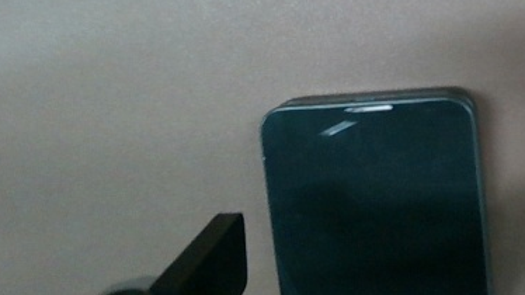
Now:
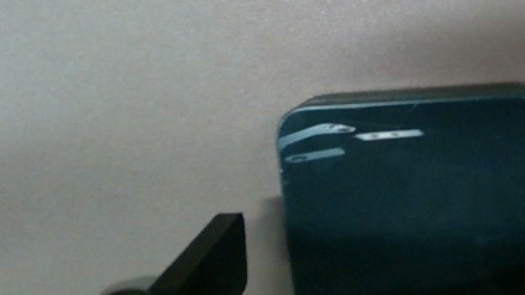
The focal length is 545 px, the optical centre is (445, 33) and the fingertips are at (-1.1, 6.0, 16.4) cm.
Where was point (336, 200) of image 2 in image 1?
[309, 184]
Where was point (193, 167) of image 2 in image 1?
[193, 157]
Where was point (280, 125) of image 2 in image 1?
[262, 122]
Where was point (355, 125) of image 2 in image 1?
[323, 123]
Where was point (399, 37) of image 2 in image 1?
[361, 49]
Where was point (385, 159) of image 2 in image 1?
[347, 151]
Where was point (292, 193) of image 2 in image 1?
[273, 178]
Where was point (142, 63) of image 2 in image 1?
[152, 72]
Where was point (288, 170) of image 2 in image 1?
[270, 158]
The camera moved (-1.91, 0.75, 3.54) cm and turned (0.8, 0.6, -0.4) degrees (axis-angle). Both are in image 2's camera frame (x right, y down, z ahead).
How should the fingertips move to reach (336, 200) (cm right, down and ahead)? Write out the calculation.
Same point in image 1: (309, 184)
Lens distortion: small
With the camera's turn undone = (309, 184) rotated by (-0.8, -0.6, 0.4) degrees = (301, 192)
Shift in x = 301 - 336 = -35 px
Pixels from centre = 301 - 445 = -144 px
Depth = (focal length × move right - pixels from centre × move ahead) / shift = (545 × (-1.91) - (-144) × 3.54) / (-35) = (-1040.95 - (-509.76)) / (-35) = -531.19 / (-35) = 15.2 cm
Right of the camera = (x - centre x) × depth / focal length = (336 - 445) × 15.2 / 545 = -3.0 cm
Down from the camera = (y - centre y) × depth / focal length = (200 - 33) × 15.2 / 545 = 4.7 cm
From the fingertips = (right, down, depth) - fingertips = (-3.0, 4.7, 15.2) - (-1.1, 6.0, 16.4) = (-1.9, -1.3, -1.2) cm
Would closing now pinch that exact spot? maybe
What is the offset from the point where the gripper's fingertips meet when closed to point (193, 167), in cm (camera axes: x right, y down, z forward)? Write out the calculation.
Same point in image 1: (193, 157)
Lens distortion: small
With the camera's turn undone = (193, 157) rotated by (-0.8, -0.6, 0.4) degrees = (184, 164)
Shift in x = 184 - 193 = -9 px, too small to triangulate
Estimated depth ≈ 16.6 cm
Right of the camera = (x - centre x) × depth / focal length = (193 - 445) × 16.6 / 545 = -7.7 cm
Down from the camera = (y - centre y) × depth / focal length = (167 - 33) × 16.6 / 545 = 4.1 cm
From the fingertips = (right, down, depth) - fingertips = (-7.7, 4.1, 16.6) - (-1.1, 6.0, 16.4) = (-6.6, -1.9, 0.2) cm
Would closing now pinch that exact spot? no
